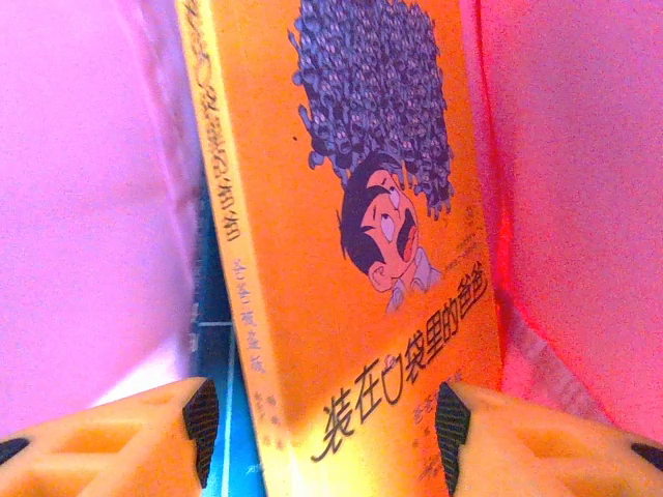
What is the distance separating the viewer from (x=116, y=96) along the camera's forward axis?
5.29 inches

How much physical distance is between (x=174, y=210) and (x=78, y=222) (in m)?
0.031

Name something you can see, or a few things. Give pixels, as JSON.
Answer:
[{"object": "orange paperback book", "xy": [352, 259]}]

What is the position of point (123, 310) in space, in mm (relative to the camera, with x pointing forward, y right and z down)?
(134, -66, 19)

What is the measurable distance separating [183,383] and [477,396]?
6.1cm

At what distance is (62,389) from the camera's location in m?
0.121

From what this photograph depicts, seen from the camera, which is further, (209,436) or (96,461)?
(209,436)

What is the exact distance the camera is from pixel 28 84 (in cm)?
11.8

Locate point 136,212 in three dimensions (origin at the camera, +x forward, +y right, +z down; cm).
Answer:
(13.7, -6.4, -1.3)

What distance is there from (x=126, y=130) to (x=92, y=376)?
8.1 cm

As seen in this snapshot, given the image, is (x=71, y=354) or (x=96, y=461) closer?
(x=96, y=461)

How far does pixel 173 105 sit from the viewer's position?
0.483ft

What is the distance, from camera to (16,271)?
4.52 inches

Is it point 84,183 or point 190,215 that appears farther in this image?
point 190,215

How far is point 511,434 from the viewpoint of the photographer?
0.221ft

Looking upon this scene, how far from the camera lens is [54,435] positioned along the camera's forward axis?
6.5cm

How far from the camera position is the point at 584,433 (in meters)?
0.067
